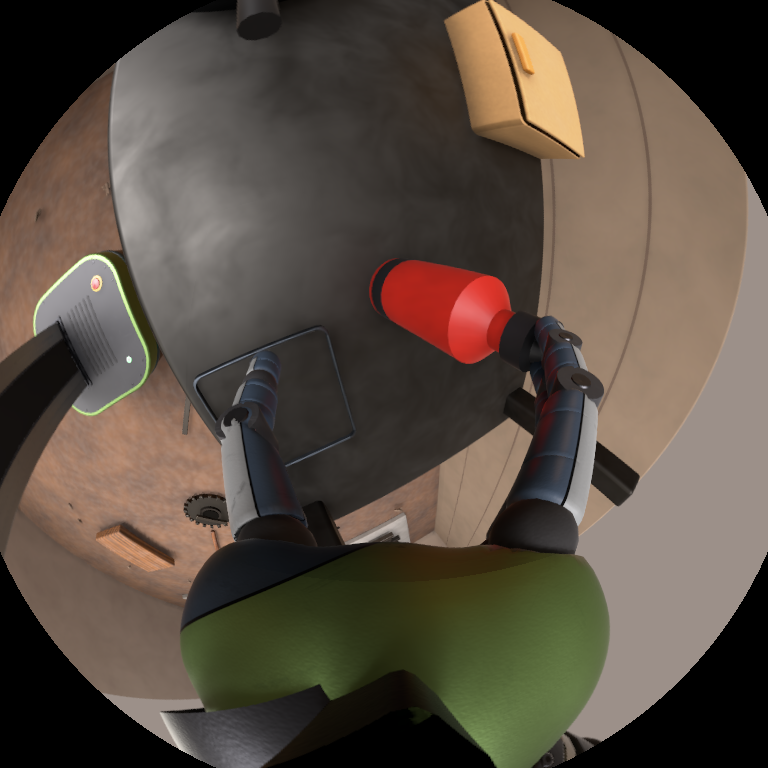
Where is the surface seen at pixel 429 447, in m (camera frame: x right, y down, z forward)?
(0.072, 0.101, 0.389)

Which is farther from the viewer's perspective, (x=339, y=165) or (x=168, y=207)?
(x=339, y=165)

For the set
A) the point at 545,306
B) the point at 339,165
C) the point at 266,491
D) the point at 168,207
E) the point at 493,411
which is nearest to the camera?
the point at 266,491

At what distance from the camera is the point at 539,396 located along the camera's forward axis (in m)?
0.099

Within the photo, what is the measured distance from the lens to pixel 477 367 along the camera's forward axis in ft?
1.143

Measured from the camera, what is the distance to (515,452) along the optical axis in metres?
1.193

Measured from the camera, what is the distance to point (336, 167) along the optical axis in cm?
14.4

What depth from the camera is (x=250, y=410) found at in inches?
3.34

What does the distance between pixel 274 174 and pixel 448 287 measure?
153 mm

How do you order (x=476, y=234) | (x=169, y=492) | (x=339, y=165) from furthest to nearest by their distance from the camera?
1. (x=169, y=492)
2. (x=476, y=234)
3. (x=339, y=165)

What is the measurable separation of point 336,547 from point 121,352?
0.914 metres

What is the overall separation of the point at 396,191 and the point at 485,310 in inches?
5.61

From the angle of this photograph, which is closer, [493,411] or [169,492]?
[493,411]

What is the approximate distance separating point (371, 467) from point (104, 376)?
90.4 centimetres

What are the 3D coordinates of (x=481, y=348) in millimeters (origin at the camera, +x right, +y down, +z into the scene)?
(59, -21, 143)

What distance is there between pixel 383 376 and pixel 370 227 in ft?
0.498

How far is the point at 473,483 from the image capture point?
1.734m

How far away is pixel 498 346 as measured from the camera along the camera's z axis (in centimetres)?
13.0

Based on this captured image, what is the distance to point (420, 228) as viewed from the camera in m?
0.205

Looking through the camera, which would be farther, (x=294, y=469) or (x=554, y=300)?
(x=554, y=300)

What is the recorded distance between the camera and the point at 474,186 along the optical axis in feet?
0.663

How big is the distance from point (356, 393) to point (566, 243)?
81.4cm

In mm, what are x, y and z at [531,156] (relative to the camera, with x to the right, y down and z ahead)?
(205, -316, 204)
